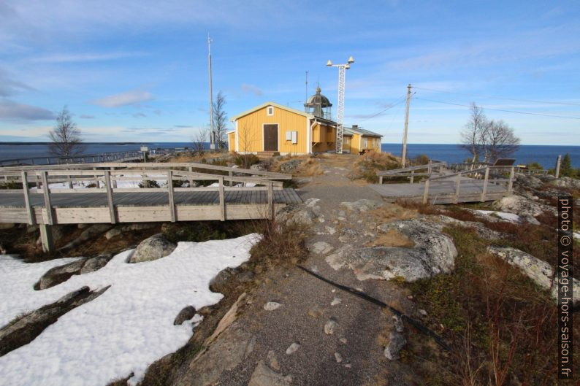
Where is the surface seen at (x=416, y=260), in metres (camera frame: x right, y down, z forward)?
(2.39, 1.27, 5.61)

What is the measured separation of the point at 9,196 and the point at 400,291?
522 inches

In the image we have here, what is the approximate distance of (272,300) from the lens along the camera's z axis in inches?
190

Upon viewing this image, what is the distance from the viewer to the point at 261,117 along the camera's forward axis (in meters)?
23.5

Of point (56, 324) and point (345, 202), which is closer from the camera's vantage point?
point (56, 324)

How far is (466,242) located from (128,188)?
34.7 feet

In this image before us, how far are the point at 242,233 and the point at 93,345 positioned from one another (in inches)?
175

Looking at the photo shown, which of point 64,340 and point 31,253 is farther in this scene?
point 31,253

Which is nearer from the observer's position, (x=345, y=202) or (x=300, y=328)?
(x=300, y=328)

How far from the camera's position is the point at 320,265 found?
592cm

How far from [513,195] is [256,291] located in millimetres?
11832

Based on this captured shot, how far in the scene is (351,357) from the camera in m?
3.55

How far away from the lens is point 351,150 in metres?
29.6

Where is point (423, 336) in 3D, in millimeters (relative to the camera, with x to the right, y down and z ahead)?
(1746, 1875, 3895)

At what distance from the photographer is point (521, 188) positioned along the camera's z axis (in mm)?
17016

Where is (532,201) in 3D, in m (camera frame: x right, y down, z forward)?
(9.57, 0.35, 11.71)

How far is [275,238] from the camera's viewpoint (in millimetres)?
6543

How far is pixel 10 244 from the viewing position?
9.48m

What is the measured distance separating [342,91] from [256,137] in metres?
8.22

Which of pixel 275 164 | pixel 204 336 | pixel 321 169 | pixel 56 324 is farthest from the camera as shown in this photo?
pixel 275 164

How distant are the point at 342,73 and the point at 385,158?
9.04 meters

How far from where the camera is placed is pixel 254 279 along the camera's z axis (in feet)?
18.8

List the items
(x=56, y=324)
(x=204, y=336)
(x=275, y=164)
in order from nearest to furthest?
(x=204, y=336)
(x=56, y=324)
(x=275, y=164)
